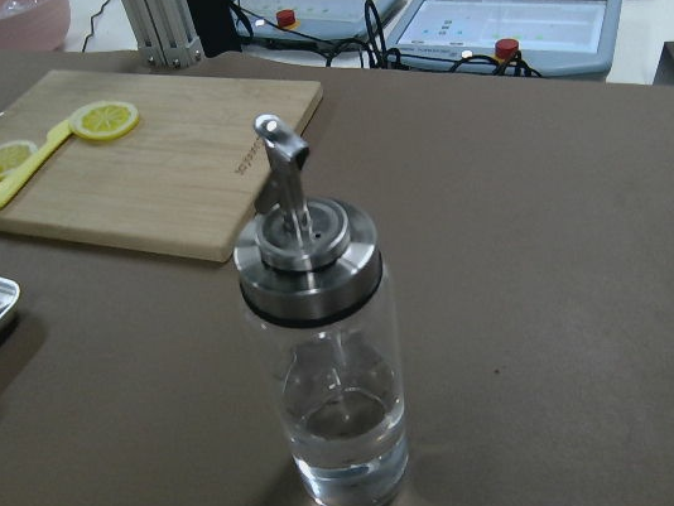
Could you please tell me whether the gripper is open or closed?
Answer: The gripper isn't visible in this photo, so I can't tell whether it is open or closed.
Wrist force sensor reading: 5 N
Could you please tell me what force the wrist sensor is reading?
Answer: The wrist force sensor is reading 5 N.
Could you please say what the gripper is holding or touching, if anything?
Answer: Can't tell; no gripper visible
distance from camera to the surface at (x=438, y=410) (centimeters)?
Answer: 33.2 centimeters
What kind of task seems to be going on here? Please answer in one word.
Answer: Preparation
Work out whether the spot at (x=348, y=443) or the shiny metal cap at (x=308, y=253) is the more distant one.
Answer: the spot at (x=348, y=443)
